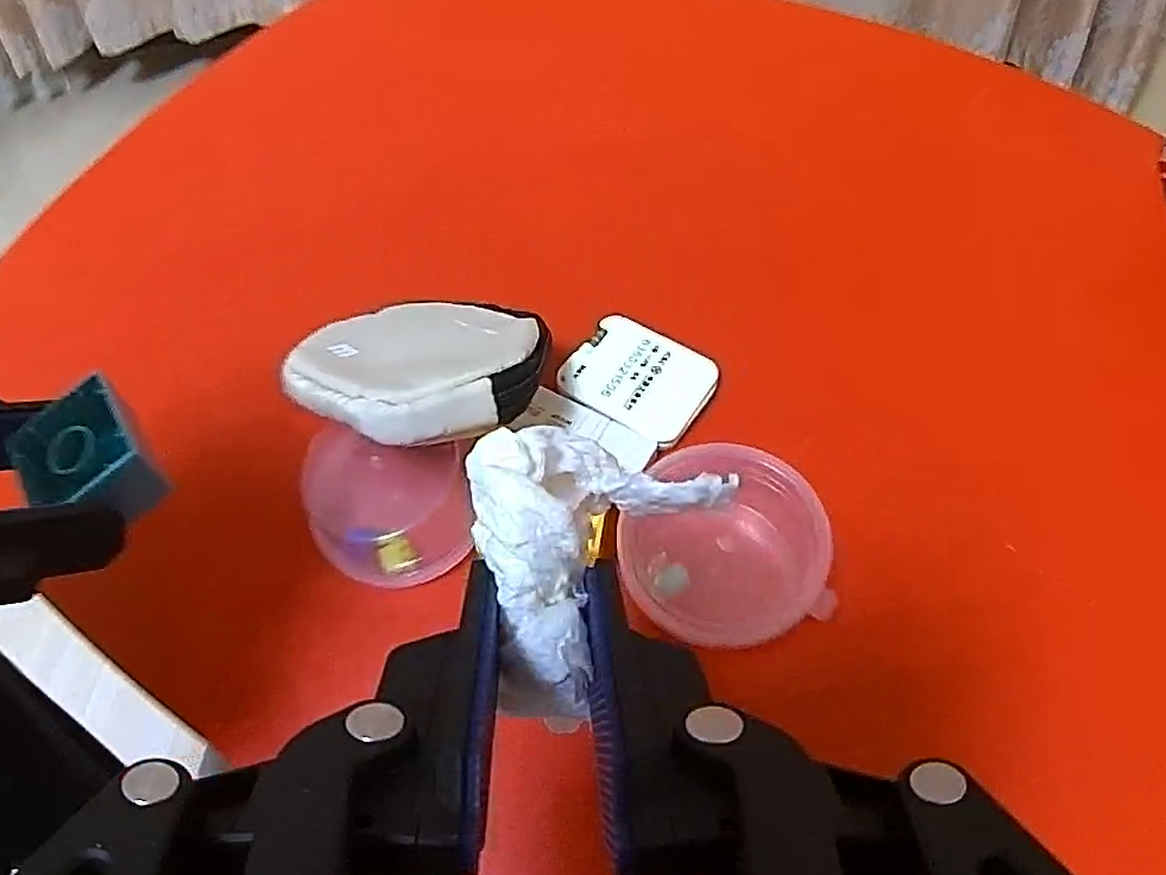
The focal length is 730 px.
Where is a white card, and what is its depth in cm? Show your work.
Pixel: (638, 377)
Opposite edges: (580, 347), (700, 410)
Apparent size = √((700 − 580)² + (410 − 347)²) = 136 px
True size ≈ 4.7 cm
Distance = focal length × true size / apparent size = 730 × 4.7 / 136 = 25.2 cm
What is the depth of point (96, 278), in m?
0.319
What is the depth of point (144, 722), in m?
0.642
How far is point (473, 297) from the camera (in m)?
0.284
